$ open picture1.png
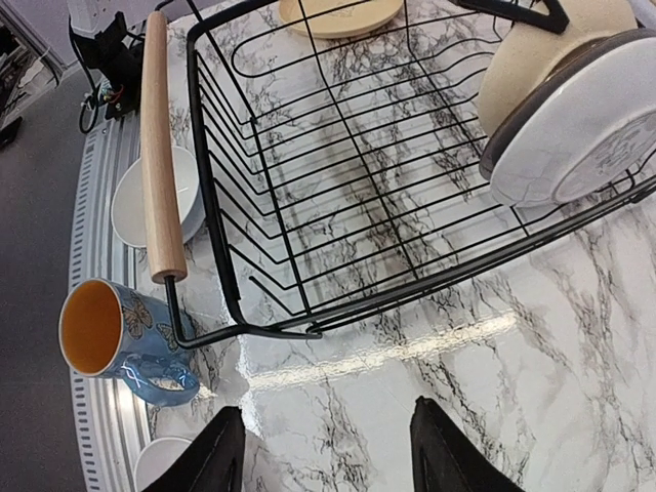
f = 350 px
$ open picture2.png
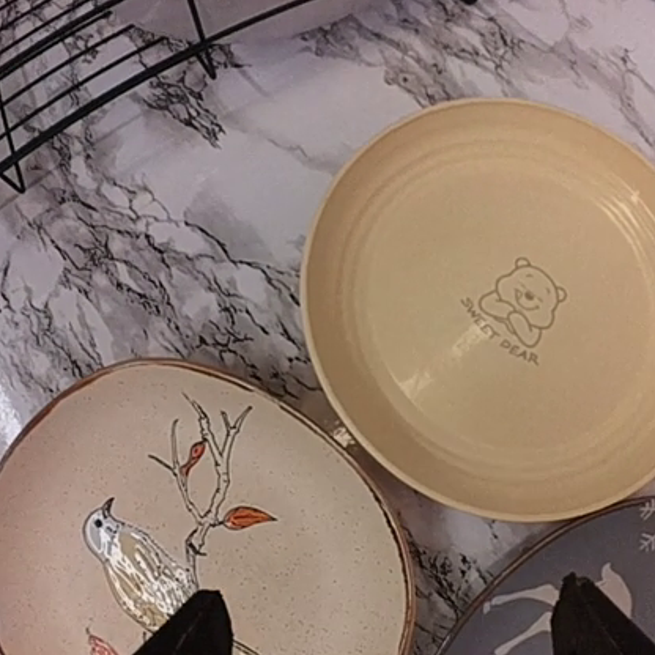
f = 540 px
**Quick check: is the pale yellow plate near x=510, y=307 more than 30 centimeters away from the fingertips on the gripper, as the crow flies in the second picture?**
no

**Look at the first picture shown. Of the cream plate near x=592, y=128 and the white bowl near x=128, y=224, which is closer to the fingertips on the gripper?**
cream plate

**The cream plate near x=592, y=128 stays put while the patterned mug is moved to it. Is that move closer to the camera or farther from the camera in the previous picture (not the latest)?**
closer

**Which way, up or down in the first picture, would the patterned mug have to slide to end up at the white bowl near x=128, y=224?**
up

